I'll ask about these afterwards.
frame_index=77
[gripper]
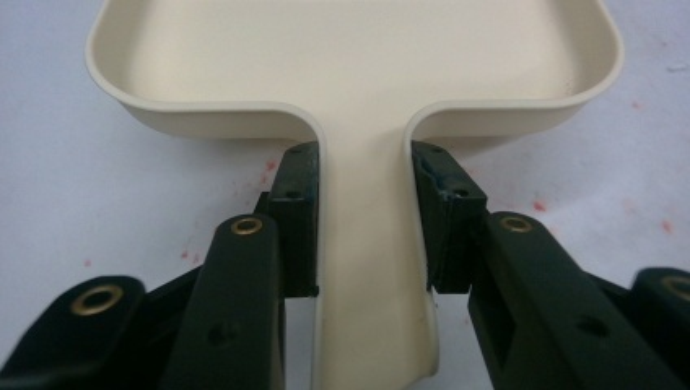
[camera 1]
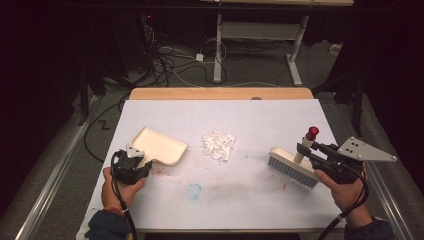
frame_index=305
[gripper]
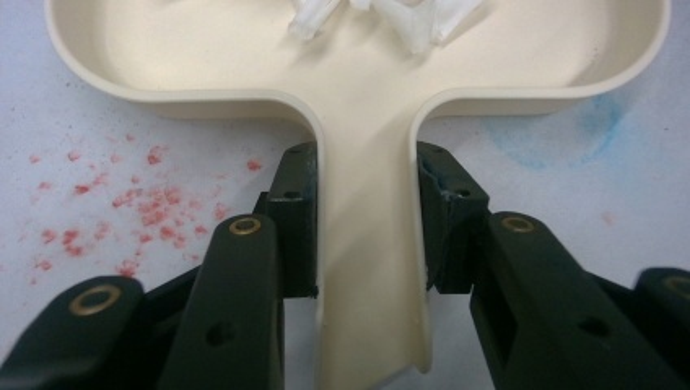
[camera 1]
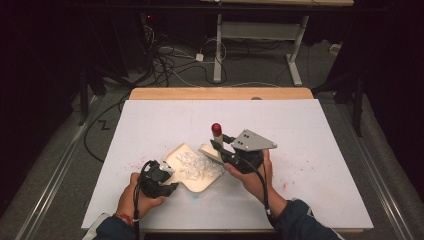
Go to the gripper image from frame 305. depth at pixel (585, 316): 5 centimetres
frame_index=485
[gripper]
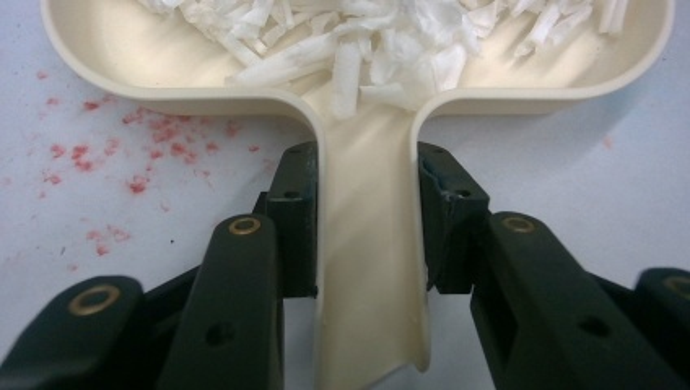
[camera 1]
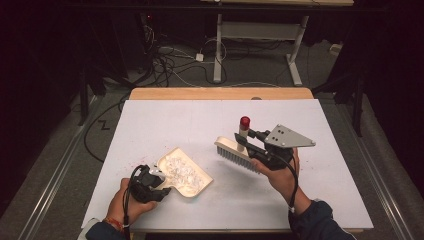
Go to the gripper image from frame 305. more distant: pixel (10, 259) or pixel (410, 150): pixel (10, 259)
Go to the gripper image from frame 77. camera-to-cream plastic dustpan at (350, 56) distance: 13 centimetres
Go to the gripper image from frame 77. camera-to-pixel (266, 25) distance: 14 centimetres
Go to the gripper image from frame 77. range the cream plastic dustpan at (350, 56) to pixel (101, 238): 13 centimetres
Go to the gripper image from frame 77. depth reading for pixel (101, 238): 15 centimetres
